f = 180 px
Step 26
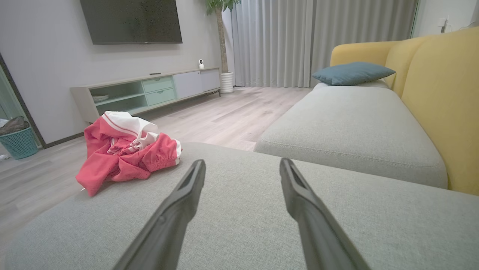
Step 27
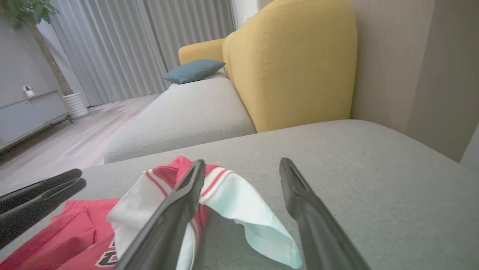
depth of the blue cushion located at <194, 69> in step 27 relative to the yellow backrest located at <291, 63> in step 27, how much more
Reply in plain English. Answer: Roughly 114 centimetres farther from the camera.
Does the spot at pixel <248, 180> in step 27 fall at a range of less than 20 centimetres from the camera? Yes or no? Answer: No.
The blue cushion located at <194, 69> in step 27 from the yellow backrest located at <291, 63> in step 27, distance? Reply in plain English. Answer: roughly 135 centimetres
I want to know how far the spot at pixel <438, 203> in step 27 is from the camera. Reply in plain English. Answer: Its depth is about 22 centimetres.
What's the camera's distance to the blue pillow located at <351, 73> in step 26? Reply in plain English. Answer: The blue pillow located at <351, 73> in step 26 sits about 143 centimetres away.
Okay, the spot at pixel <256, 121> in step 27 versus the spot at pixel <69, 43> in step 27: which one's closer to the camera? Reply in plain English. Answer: The nearer one is the spot at pixel <256, 121> in step 27.
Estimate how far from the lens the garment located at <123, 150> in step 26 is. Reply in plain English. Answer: Looks like 43 centimetres.
